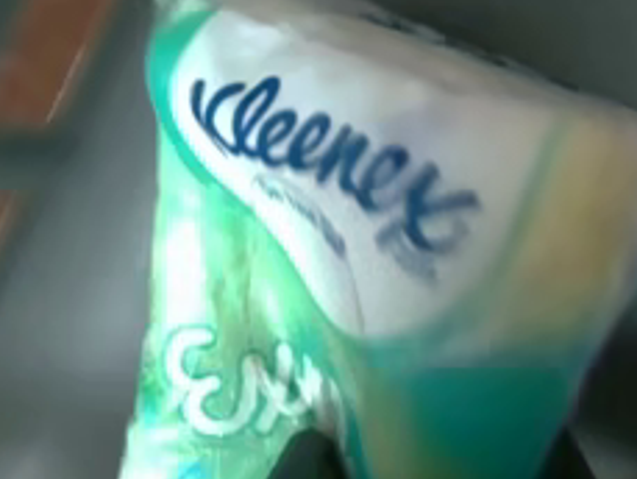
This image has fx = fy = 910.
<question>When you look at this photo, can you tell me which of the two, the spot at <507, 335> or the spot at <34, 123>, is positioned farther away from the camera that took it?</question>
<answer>The more distant is the spot at <34, 123>.</answer>
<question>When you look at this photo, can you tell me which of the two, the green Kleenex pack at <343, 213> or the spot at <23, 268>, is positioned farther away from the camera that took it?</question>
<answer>The more distant is the spot at <23, 268>.</answer>
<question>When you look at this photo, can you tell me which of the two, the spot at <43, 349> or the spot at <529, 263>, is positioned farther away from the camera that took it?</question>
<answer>The more distant is the spot at <43, 349>.</answer>
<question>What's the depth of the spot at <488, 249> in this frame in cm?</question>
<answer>It's 6.9 centimetres away.</answer>
